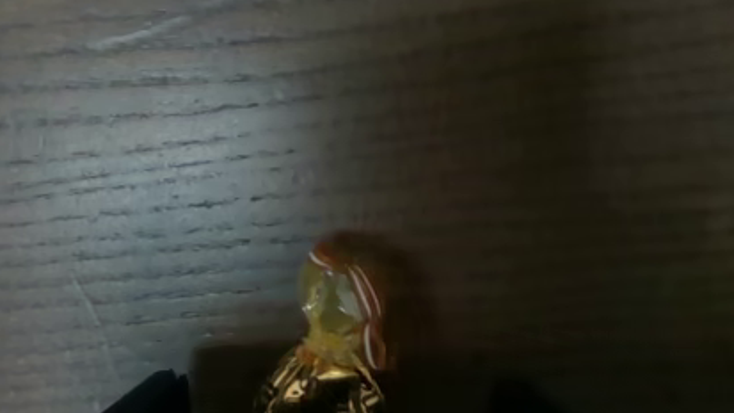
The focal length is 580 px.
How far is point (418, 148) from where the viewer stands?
0.319ft

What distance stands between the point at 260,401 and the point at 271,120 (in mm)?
45

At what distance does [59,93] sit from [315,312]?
57 mm

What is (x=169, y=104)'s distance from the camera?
9.6 centimetres

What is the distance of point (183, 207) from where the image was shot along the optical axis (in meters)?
0.10

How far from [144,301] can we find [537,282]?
0.07 meters

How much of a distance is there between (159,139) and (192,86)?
1.1 cm

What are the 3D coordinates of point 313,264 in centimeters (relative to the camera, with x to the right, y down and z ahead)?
(-0.8, 0.9, 9.0)

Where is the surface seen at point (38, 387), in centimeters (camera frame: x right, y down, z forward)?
(-5.8, 3.2, 10.0)

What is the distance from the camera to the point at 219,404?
101 millimetres

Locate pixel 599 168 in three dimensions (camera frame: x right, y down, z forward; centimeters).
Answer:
(3.9, -0.6, 9.8)

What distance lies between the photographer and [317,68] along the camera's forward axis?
0.10 meters

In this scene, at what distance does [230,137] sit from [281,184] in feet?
0.04

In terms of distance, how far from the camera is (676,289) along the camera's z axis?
0.10m

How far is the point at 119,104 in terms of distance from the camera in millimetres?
96

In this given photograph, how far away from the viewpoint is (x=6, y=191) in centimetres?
9.7

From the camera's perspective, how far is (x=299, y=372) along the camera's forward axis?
0.09 m
